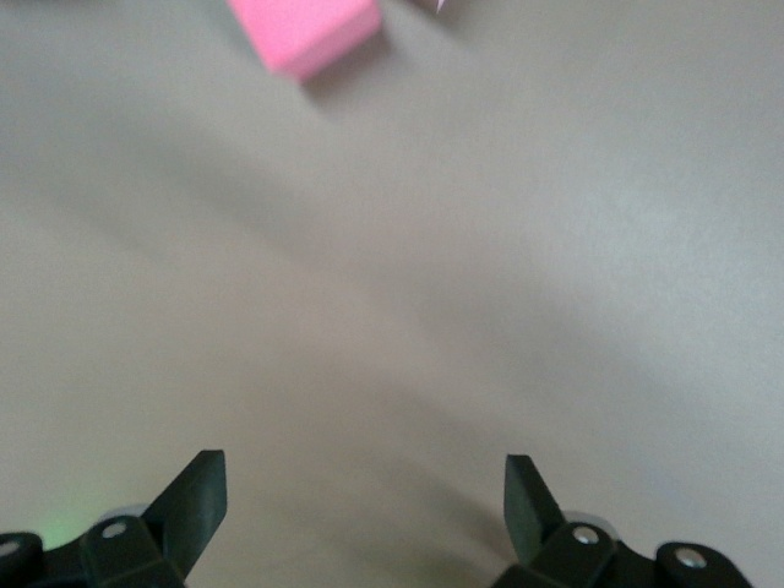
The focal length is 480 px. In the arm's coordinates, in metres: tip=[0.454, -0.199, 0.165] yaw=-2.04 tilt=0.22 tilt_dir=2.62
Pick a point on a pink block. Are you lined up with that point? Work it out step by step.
Pink block: at (298, 37)
Spot straight below the gripper: (383, 312)
Gap right in the image ≈ -0.033 m
Gap up in the image ≈ 0.160 m
Image right, in the arm's axes = (cos(yaw), sin(yaw)) = (cos(-2.04), sin(-2.04)) = (-0.452, -0.892)
Image up, in the arm's axes = (-sin(yaw), cos(yaw)) = (0.892, -0.452)
Move = gap right × image right + gap up × image up = -0.033 × (-0.452, -0.892) + 0.160 × (0.892, -0.452) = (0.158, -0.043) m
New position = tip + move = (0.454, -0.199) + (0.158, -0.043) = (0.612, -0.242) m
Length of the move = √(0.158² + (-0.043)²) = 0.164 m
Lined up (within 0.02 m)? 0.164 ≥ 0.02, so no
